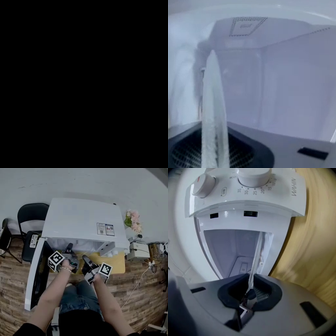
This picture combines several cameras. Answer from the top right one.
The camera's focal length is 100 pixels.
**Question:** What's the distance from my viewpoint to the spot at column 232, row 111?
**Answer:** Approx. 34.9 cm.

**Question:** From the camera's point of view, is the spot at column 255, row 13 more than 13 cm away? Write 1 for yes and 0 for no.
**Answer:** 0

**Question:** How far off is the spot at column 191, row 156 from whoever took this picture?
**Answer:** Approx. 6.8 cm.

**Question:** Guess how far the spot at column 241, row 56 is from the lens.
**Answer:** Approx. 32.7 cm.

